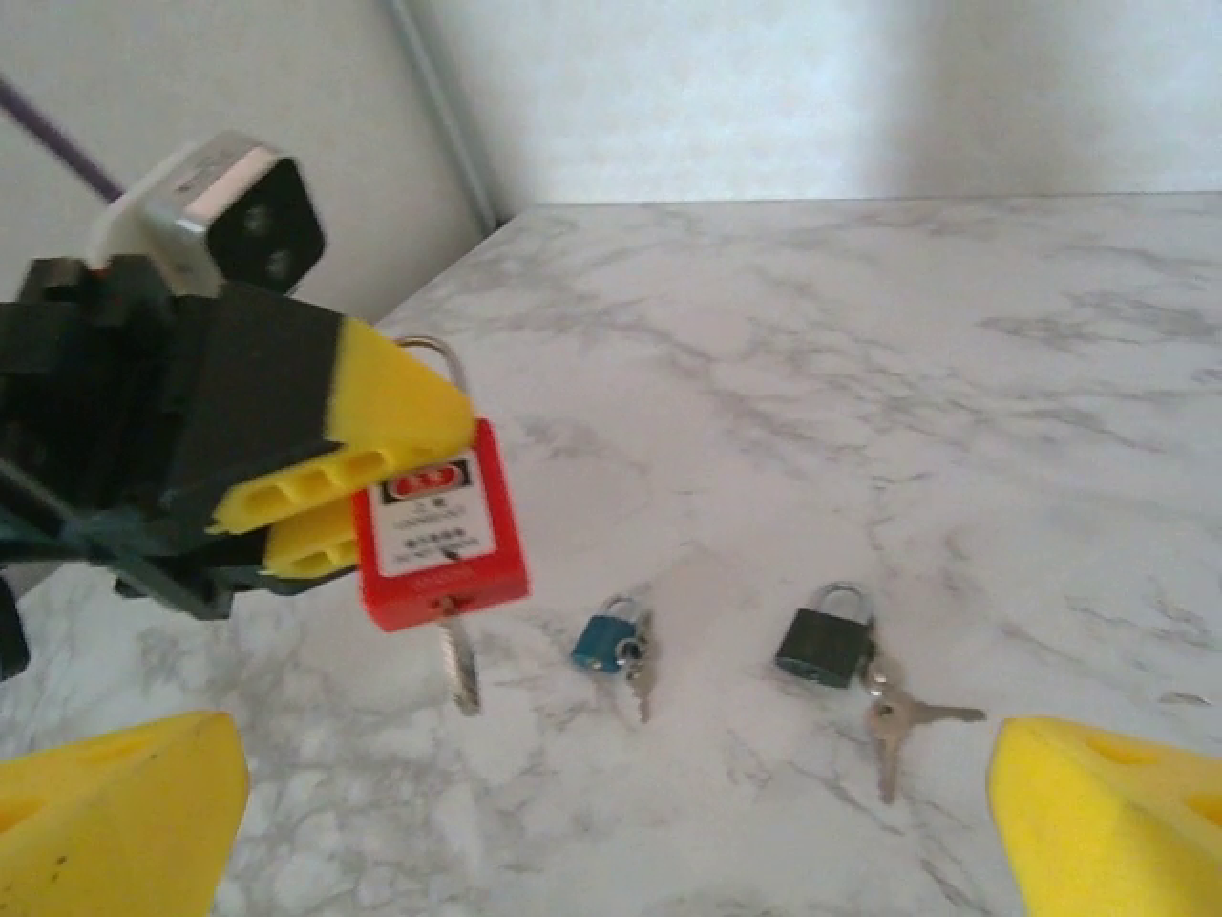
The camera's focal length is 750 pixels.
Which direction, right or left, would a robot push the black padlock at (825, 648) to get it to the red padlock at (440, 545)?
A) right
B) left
B

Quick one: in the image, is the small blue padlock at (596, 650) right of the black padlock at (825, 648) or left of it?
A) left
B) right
A

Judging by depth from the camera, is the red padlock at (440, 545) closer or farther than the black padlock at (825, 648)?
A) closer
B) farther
A

